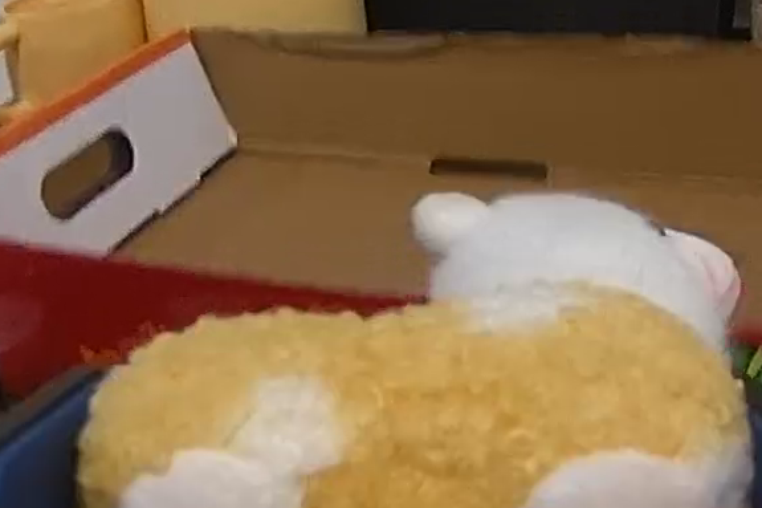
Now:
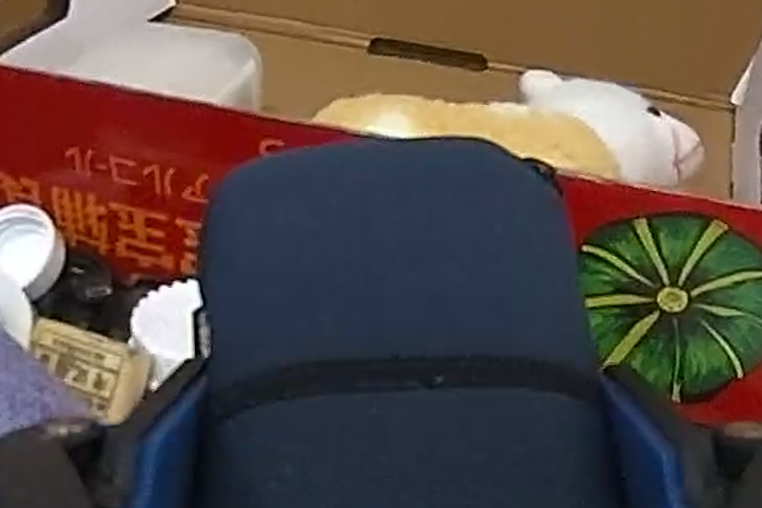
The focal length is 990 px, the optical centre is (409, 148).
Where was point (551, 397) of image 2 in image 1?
moved
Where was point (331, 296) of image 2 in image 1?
moved
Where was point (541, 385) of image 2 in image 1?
moved
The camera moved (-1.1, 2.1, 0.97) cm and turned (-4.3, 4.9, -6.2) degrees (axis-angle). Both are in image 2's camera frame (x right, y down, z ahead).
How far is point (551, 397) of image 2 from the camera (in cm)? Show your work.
In image 1: it moved, so can't triangulate
Depth by eye ≈ 11.0 cm
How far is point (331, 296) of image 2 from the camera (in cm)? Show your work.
In image 1: it moved, so can't triangulate
Depth by eye ≈ 12.0 cm
